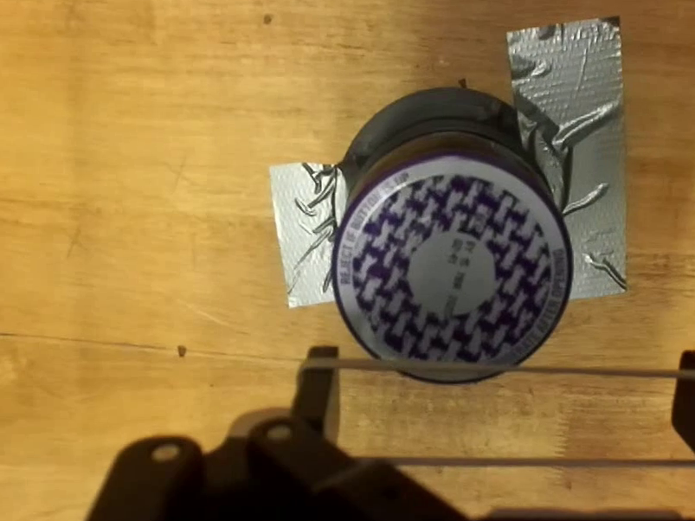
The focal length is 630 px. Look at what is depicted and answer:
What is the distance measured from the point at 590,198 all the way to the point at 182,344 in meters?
0.21

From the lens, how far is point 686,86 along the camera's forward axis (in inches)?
10.50

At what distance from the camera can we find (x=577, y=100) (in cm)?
27.4

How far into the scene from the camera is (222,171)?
0.31 m

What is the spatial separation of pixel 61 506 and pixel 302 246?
0.680 feet

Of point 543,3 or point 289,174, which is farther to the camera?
point 289,174

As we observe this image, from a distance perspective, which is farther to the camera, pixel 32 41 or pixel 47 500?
pixel 47 500

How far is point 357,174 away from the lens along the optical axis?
0.29m

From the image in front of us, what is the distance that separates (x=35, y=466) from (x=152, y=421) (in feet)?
0.25

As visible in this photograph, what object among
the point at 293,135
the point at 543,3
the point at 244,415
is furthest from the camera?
the point at 244,415

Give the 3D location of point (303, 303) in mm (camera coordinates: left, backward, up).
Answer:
(22, -317, -21)

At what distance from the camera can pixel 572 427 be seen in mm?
313

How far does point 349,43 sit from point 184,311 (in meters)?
0.15

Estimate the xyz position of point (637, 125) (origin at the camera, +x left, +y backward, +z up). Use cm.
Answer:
(-12.8, -27.4, 6.0)

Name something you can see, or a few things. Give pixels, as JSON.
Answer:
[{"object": "rubber band", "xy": [595, 371]}]

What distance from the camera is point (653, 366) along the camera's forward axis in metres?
0.30

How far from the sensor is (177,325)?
0.33 meters

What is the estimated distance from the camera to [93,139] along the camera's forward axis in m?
0.31
